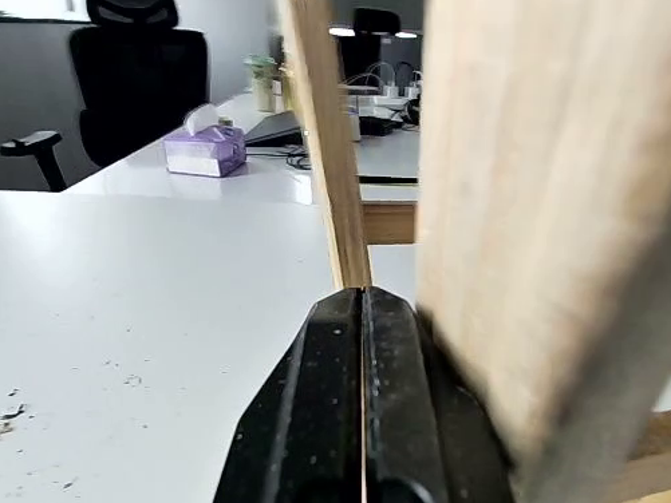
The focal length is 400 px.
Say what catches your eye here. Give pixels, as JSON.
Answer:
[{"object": "leg", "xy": [539, 193]}]

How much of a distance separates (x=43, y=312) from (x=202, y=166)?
0.401 m

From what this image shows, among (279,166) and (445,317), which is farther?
(279,166)

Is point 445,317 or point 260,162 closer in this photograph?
point 445,317

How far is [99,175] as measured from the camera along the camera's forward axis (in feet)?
2.277

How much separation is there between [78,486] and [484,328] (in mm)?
257

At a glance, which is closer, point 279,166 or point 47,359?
point 47,359

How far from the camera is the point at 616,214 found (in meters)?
0.046

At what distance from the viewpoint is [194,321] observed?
35.5 cm

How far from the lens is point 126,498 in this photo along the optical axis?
21.7 cm

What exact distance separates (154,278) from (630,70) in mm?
432

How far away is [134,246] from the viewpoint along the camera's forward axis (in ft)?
1.554

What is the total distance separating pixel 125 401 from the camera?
275mm

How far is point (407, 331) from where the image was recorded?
73 mm

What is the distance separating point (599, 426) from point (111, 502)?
0.810 feet

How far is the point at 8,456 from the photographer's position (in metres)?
0.238

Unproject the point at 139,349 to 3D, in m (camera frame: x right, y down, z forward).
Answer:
(-0.153, 0.077, 0.321)

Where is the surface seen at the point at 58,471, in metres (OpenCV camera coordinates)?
(-0.156, 0.125, 0.230)
